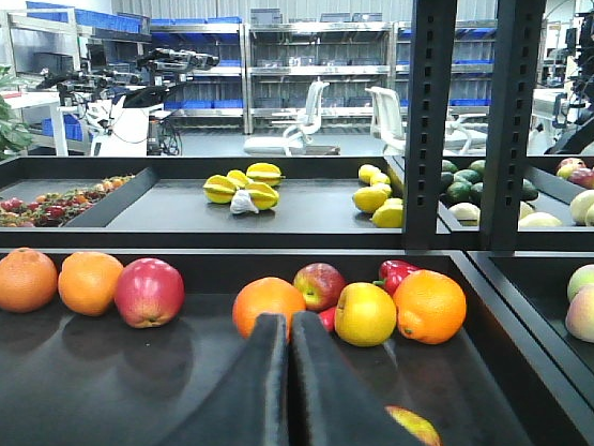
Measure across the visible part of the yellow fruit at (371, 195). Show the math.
Actual span ≈ 6.9 cm
Edges: (359, 208), (379, 188)
Span in pixels = √((379 − 359)² + (208 − 188)²) = 28 px
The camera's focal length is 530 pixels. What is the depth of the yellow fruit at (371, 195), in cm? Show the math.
Depth = focal length × actual span / span in pixels = 530 × 6.9 / 28 = 130.6 cm
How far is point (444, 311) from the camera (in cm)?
67.6
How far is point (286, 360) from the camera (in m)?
0.098
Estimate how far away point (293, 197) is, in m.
1.451
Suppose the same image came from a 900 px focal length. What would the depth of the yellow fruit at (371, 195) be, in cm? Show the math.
Depth = focal length × actual span / span in pixels = 900 × 6.9 / 28 = 221.8 cm
